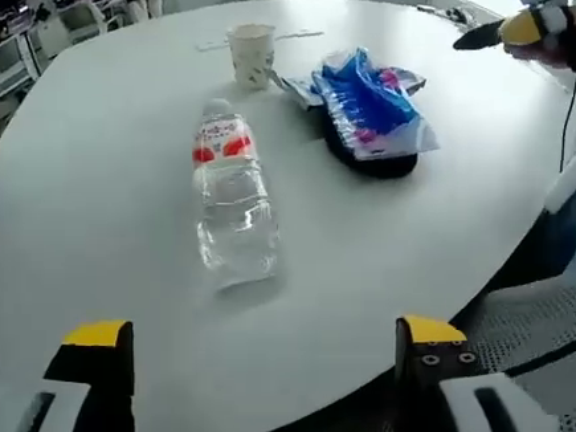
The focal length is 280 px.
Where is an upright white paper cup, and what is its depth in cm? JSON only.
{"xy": [252, 53], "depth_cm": 31.8}
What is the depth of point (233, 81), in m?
0.39
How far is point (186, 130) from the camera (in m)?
0.31
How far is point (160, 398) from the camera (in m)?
0.13
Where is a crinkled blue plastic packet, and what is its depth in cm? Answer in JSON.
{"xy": [368, 104], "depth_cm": 25.0}
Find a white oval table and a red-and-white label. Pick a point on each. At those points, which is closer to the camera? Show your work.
White oval table: pixel (97, 150), depth ≈ 29.3 cm
Red-and-white label: pixel (224, 139), depth ≈ 20.0 cm
Comparison: 20.0 < 29.3
Answer: red-and-white label
